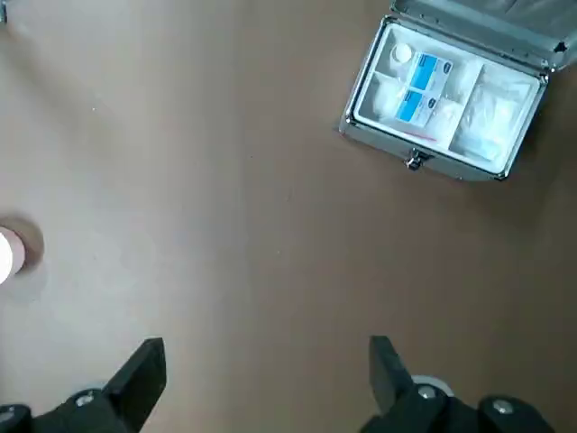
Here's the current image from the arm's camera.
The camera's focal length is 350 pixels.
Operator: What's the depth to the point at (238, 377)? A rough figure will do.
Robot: About 66 cm
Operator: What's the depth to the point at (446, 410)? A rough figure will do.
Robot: About 9 cm
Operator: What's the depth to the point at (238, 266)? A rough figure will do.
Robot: About 64 cm
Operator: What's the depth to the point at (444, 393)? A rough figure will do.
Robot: About 10 cm
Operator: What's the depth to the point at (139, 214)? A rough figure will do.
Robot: About 64 cm
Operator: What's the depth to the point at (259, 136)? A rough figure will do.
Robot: About 62 cm
